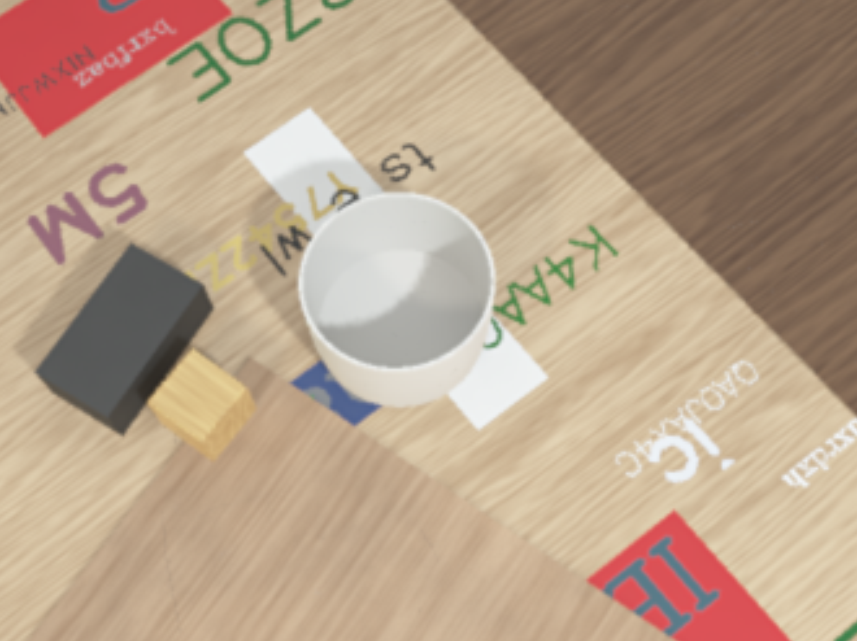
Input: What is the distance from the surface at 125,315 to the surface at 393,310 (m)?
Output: 0.105 meters
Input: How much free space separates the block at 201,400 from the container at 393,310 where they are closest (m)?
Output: 0.030 meters
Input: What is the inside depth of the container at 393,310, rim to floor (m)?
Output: 0.043 meters
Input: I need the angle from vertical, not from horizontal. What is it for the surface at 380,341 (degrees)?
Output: 90°
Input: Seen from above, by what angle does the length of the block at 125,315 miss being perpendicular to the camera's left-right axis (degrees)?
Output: 33°
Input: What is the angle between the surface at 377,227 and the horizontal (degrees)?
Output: 88°
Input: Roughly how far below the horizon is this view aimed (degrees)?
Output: 67°
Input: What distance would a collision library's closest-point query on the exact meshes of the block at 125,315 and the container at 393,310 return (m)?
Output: 0.041 meters
